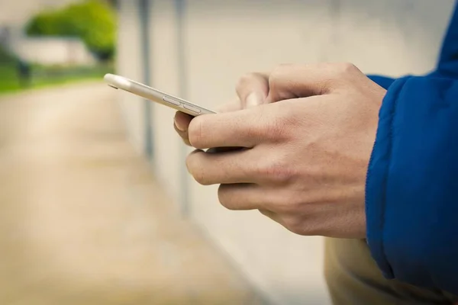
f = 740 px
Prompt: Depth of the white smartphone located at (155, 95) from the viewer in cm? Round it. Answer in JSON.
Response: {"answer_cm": 46}

